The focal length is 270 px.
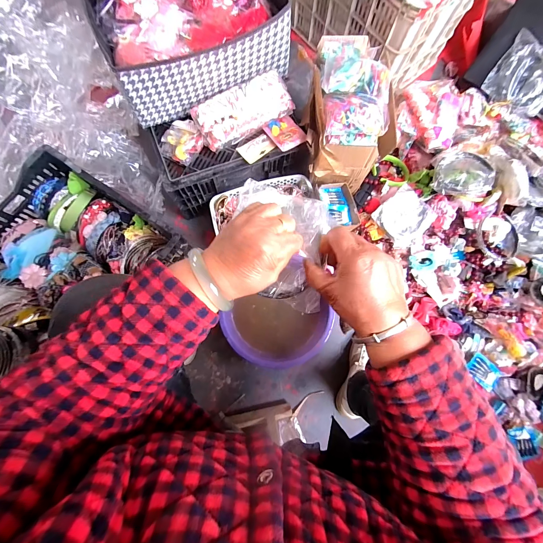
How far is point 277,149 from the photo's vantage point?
0.689 metres

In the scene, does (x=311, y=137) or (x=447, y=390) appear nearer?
(x=447, y=390)

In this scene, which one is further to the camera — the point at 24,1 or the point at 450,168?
the point at 24,1

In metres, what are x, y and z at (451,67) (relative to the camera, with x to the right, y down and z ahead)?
(0.669, -0.758, 0.999)

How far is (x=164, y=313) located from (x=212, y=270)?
0.194 ft

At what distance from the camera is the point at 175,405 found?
0.347 meters

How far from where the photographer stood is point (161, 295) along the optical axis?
247mm

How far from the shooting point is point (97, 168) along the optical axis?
0.626 metres

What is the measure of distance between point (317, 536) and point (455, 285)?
0.753 meters

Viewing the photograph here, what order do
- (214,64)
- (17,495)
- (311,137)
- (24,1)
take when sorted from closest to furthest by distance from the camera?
(17,495), (214,64), (311,137), (24,1)

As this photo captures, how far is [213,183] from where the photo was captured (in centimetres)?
72.0

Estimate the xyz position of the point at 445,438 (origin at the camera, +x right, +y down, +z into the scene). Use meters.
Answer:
(0.145, 0.140, 0.224)

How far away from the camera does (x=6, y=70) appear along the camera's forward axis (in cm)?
78.9

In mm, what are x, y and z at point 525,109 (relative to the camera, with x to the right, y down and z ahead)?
(817, -520, 862)

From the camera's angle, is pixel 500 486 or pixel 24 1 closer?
pixel 500 486

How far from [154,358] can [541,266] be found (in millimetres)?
1047

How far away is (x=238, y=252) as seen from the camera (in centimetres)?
25.7

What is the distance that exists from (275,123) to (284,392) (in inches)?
28.12

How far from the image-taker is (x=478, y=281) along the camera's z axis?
2.563ft

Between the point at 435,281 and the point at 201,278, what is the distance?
74.2 centimetres

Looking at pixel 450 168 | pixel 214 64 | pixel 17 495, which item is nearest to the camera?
pixel 17 495

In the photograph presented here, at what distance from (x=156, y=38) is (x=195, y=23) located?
106 mm

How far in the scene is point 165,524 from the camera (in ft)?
0.544
